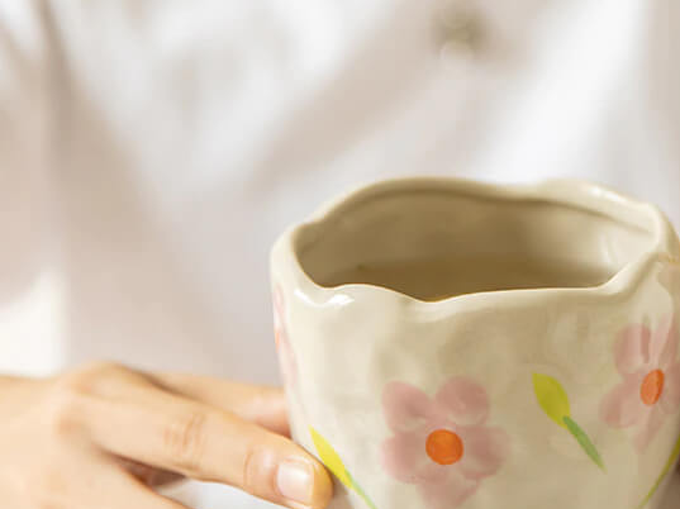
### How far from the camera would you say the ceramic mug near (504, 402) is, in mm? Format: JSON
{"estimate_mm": 344}

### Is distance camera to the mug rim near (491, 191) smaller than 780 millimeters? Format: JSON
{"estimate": true}

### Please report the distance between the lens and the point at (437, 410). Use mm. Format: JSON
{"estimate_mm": 345}

